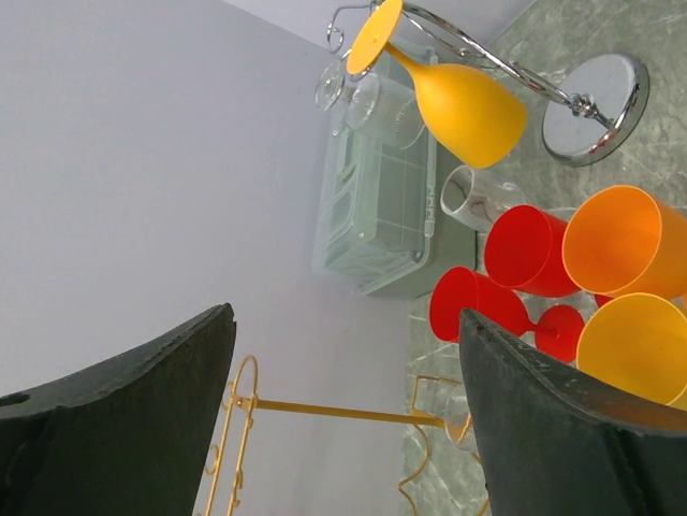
Q: Estimate depth: the point at (x=597, y=48).
A: 24.2 inches
Q: Estimate depth: the point at (x=474, y=401).
A: 4.9 inches
Q: Estimate depth: the point at (x=113, y=447).
A: 3.1 inches
Q: Estimate depth: the point at (x=135, y=86).
A: 31.1 inches
Q: Estimate depth: the point at (x=368, y=152).
A: 28.0 inches
